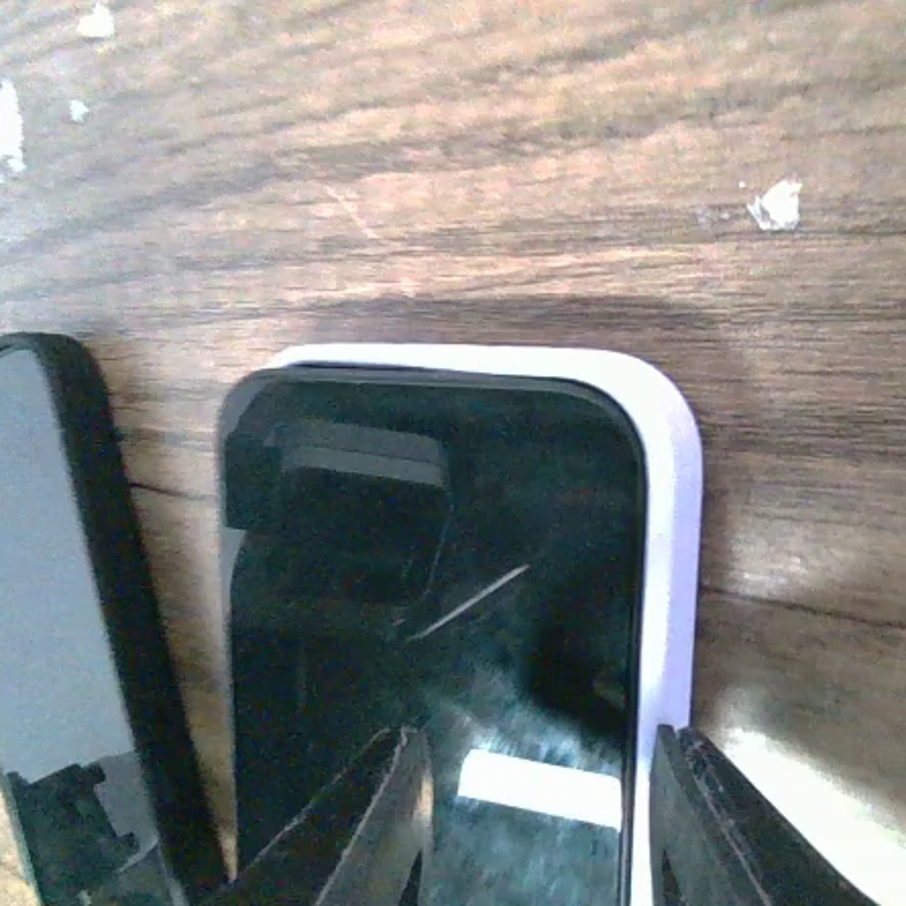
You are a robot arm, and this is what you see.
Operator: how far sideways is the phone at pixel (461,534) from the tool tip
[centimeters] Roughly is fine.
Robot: left: 1 cm
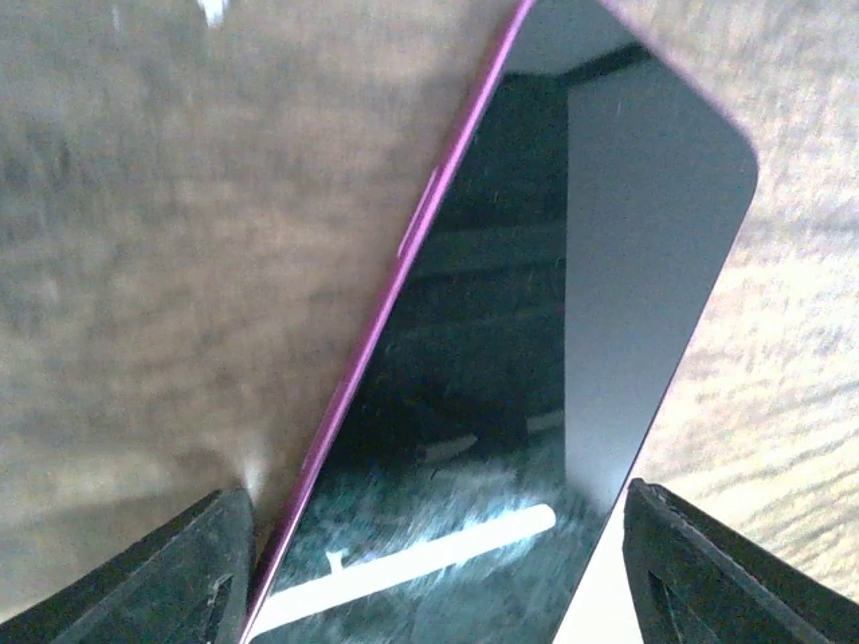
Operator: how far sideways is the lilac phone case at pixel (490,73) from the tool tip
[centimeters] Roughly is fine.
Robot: right: 1 cm
